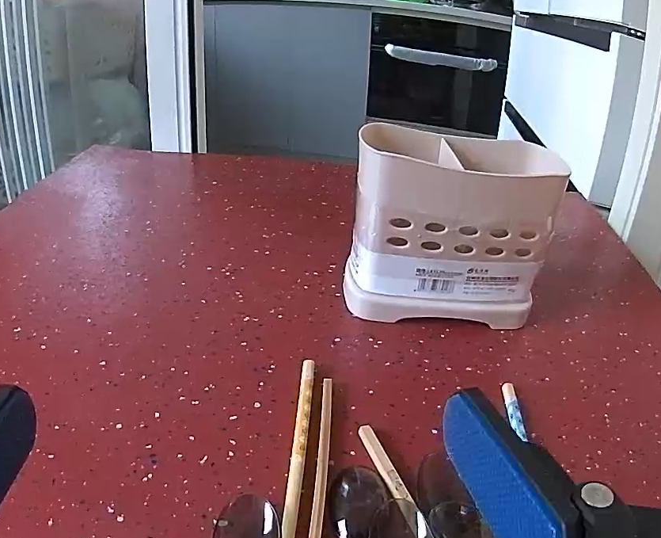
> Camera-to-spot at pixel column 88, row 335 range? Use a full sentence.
The depth of the spot at pixel column 88, row 335 is 0.315 meters.
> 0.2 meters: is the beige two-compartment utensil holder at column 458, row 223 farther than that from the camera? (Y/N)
Y
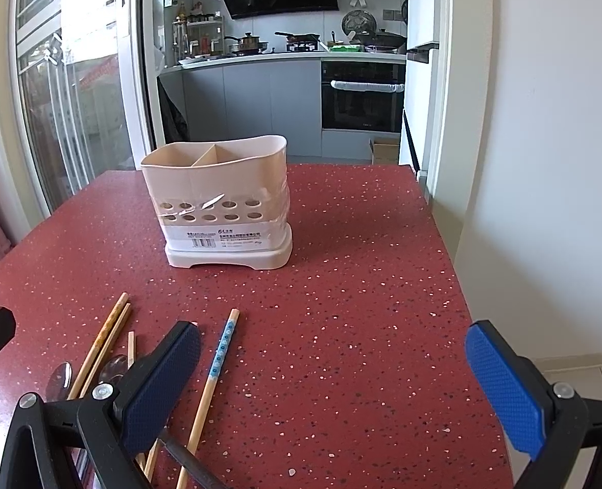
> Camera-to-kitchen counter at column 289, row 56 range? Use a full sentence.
The depth of the kitchen counter at column 289, row 56 is 1.659 meters.
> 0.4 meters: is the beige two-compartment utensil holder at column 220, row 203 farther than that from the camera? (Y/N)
N
